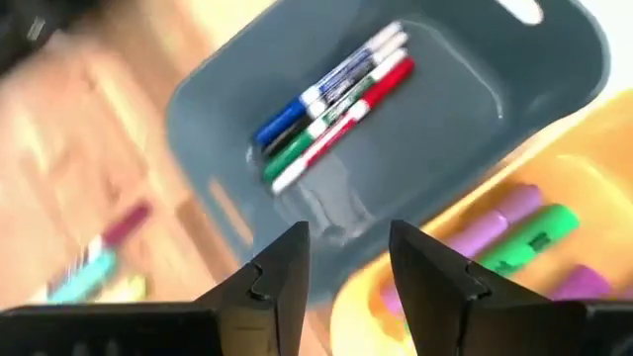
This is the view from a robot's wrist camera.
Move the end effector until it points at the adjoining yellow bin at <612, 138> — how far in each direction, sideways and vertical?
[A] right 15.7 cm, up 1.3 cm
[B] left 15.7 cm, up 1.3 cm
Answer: A
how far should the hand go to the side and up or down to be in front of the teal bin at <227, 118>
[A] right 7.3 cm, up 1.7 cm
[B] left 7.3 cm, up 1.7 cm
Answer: B
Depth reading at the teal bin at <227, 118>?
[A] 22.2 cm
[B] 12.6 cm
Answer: A
